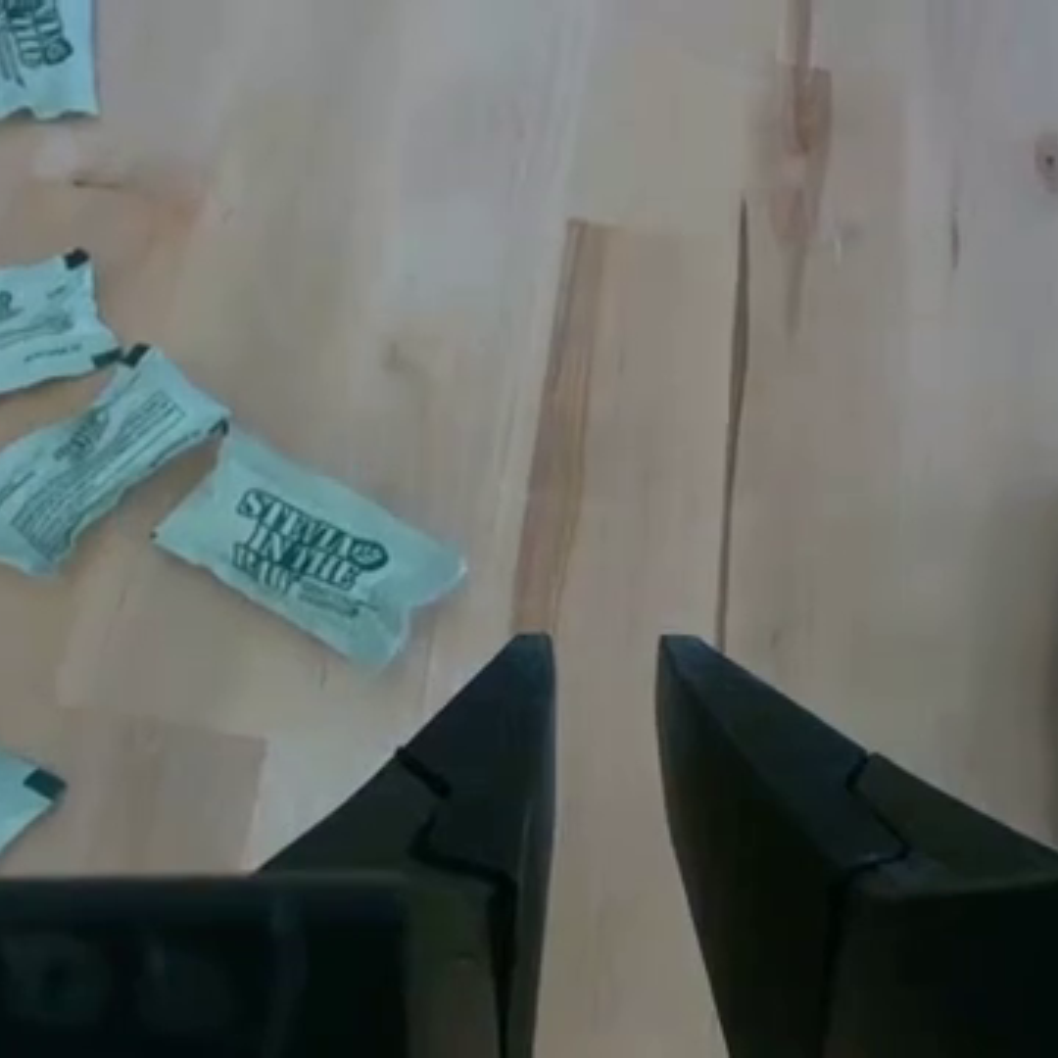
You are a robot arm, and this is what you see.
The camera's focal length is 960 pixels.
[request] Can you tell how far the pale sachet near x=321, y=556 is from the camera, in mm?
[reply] 195
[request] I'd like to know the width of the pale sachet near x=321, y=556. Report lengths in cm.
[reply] 2.9
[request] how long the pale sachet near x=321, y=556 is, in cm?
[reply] 5.1
